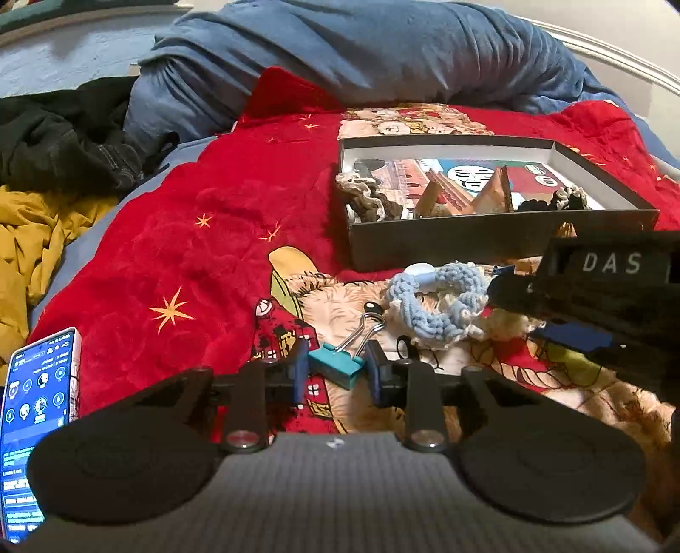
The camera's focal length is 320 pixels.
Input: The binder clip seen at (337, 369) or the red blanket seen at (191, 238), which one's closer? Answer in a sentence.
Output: It looks like the binder clip is nearer.
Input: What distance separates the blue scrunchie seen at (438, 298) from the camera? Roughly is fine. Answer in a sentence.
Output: That's 18 cm.
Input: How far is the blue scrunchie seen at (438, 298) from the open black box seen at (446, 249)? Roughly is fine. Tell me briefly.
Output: Straight line: 4 cm.
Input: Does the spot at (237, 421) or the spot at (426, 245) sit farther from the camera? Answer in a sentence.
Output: The spot at (426, 245), it's more distant.
